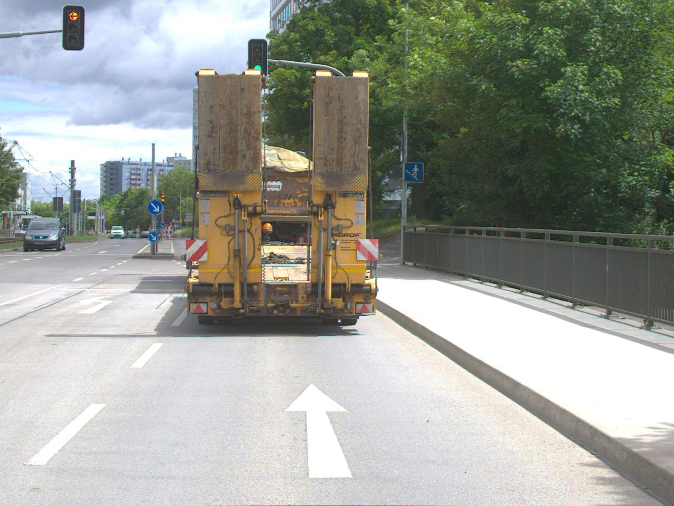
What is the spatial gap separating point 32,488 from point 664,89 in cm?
2804

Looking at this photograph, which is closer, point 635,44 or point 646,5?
point 646,5

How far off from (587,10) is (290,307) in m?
17.8

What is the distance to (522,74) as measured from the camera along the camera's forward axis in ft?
120

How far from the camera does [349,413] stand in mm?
11631

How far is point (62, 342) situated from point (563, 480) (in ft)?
35.2

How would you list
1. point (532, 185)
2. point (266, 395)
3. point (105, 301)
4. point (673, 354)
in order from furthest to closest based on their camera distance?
point (532, 185)
point (105, 301)
point (673, 354)
point (266, 395)

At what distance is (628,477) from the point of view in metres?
8.67

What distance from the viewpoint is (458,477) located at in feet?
28.6

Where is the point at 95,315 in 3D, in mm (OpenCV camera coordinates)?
(-3866, 988, 23053)

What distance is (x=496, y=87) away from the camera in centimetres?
3425

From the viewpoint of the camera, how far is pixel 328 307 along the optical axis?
743 inches

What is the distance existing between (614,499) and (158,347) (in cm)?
1021

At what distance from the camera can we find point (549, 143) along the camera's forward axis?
37.1 metres

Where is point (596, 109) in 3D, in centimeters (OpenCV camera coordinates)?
(607, -334, 3379)

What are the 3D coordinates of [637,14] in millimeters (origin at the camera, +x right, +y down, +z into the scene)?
(7186, -5660, 34549)

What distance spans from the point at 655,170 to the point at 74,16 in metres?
14.5

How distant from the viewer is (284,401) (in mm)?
12389

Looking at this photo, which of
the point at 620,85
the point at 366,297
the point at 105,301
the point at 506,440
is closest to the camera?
the point at 506,440

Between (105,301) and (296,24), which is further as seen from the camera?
(296,24)

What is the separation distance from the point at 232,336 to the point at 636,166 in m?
19.4

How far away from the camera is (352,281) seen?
743 inches

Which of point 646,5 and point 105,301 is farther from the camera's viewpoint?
point 646,5
